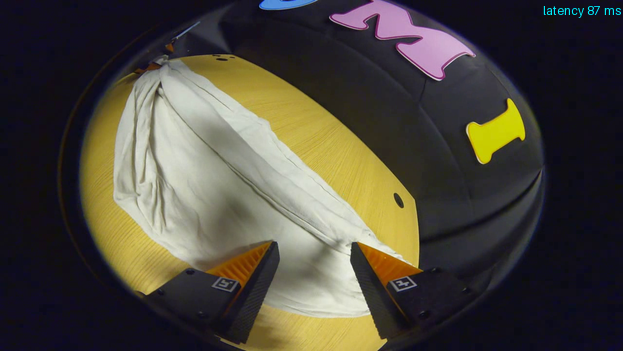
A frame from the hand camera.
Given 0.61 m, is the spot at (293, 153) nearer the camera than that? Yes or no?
yes
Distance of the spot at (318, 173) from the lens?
about 0.278 m
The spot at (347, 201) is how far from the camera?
about 0.283 m
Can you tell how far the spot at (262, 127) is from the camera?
about 0.242 m
